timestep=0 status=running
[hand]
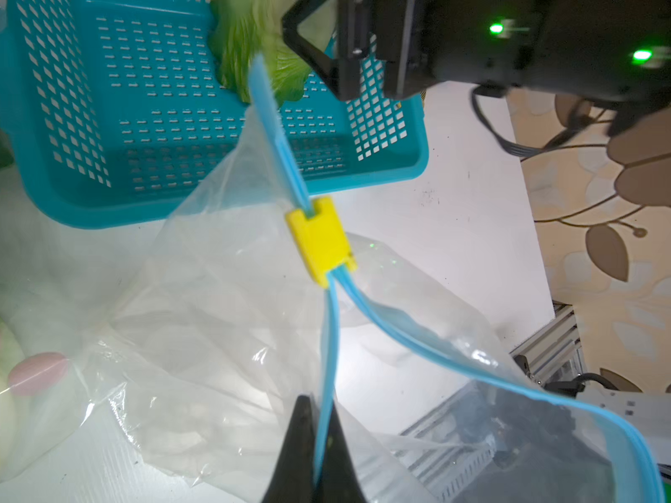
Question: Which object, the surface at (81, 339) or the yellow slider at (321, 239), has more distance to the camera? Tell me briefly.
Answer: The surface at (81, 339) is further.

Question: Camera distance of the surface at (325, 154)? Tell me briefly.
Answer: About 37.7 cm.

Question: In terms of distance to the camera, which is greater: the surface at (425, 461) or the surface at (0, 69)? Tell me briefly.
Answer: The surface at (425, 461) is further.

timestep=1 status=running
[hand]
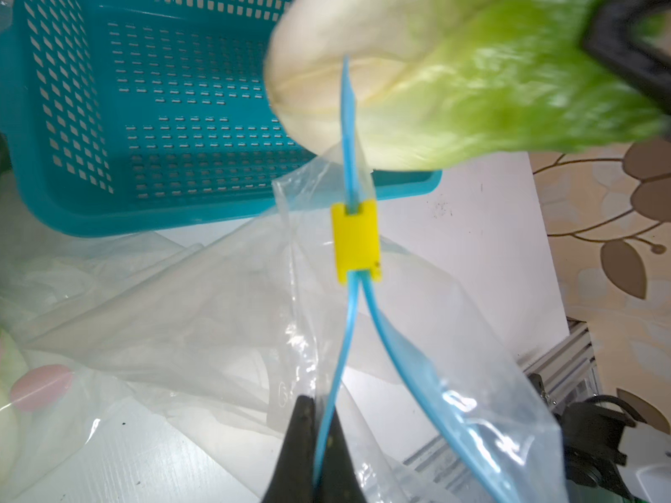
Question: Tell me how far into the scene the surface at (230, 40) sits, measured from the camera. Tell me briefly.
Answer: I'd estimate 31.6 cm.

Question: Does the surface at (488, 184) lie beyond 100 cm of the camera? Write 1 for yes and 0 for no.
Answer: 0

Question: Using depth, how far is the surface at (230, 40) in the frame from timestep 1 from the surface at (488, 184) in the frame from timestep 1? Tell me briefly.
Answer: Approximately 46.4 cm.

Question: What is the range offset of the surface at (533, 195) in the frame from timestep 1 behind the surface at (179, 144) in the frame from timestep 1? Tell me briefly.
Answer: The surface at (533, 195) in the frame from timestep 1 is 31.8 cm farther back.

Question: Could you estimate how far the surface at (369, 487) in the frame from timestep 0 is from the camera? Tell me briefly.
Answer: I'd say 36.8 cm.

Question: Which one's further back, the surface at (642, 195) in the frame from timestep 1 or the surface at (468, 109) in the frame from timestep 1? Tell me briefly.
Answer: It would be the surface at (642, 195) in the frame from timestep 1.

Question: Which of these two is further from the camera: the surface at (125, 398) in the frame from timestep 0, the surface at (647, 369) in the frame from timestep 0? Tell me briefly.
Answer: That would be the surface at (647, 369) in the frame from timestep 0.

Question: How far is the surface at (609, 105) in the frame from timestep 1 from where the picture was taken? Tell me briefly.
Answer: Around 11.7 cm.

